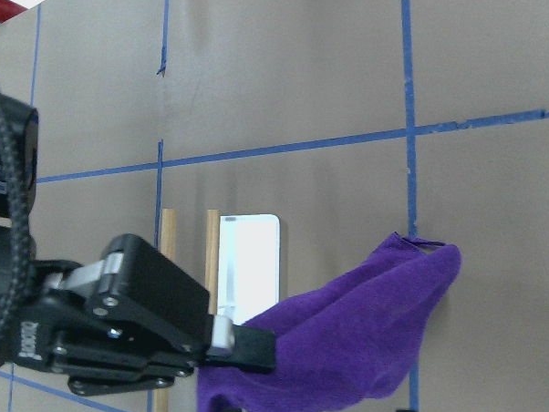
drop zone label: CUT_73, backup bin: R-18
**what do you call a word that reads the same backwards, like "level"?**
a palindrome

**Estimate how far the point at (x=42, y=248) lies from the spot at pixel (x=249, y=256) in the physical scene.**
51.6 cm

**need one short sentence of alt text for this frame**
A black robot gripper reaches over a purple cloth on a grey surface marked with blue lines.

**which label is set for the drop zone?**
CUT_73

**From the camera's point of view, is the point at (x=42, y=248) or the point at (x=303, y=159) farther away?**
the point at (x=42, y=248)

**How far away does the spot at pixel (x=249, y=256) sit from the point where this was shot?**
57.8 cm

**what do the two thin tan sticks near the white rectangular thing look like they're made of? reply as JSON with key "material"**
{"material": "wood"}

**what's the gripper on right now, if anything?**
the purple cloth

